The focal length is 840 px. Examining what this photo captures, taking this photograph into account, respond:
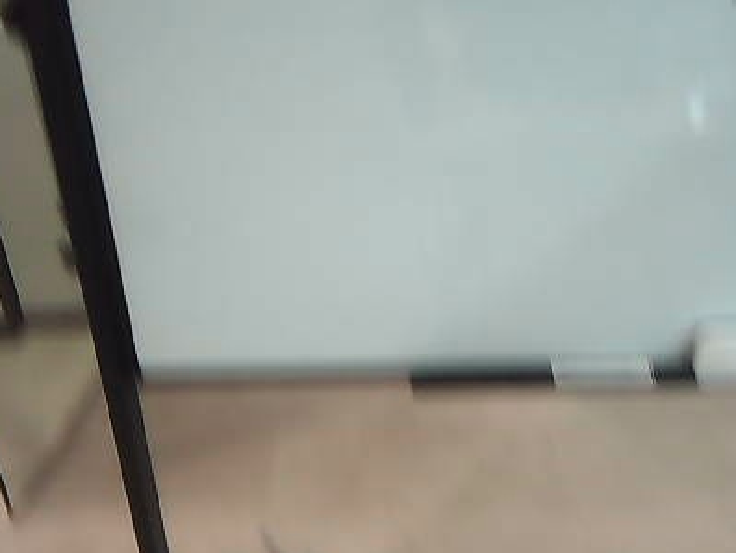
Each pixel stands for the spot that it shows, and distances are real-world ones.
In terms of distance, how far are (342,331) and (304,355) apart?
0.169ft

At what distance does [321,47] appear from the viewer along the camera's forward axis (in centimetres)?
77.0

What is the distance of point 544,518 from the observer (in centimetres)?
166.4

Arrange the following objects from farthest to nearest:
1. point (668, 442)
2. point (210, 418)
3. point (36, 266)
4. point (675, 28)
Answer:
point (210, 418), point (668, 442), point (36, 266), point (675, 28)

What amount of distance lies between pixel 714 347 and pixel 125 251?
0.617 metres

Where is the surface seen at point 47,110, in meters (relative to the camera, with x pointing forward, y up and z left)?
(0.801, 0.154, 0.297)

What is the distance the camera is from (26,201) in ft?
5.375

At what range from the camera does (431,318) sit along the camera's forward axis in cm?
89.2

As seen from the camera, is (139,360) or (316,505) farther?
(316,505)

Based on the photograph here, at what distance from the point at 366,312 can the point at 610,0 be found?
39.0 centimetres

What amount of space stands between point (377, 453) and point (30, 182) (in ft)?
2.968

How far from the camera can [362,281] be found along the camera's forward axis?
876 mm

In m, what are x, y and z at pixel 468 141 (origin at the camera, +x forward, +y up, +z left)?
(0.801, 0.129, -0.096)

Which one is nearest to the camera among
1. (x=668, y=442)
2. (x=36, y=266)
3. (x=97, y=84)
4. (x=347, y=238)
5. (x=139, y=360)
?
(x=97, y=84)

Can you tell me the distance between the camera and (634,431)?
1.892 metres

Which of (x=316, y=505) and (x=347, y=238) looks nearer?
(x=347, y=238)

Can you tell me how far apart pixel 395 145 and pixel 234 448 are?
50.64 inches

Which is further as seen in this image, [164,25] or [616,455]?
[616,455]

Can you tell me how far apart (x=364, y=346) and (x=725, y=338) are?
380 mm

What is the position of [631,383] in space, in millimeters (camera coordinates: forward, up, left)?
(896, -115, -284)

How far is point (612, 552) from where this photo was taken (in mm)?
1572

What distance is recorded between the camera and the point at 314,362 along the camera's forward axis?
0.925 m

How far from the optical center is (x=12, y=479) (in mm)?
1808
